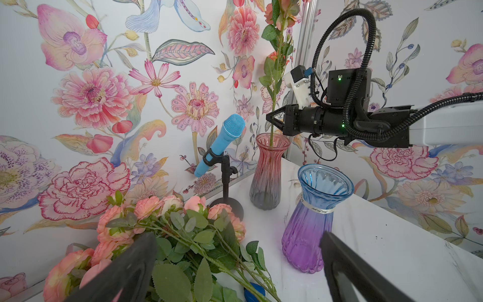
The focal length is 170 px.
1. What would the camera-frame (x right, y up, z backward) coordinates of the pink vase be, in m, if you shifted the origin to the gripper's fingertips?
(0.080, -0.051, -0.416)
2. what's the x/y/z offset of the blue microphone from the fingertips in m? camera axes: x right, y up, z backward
(-0.012, 0.096, -0.278)
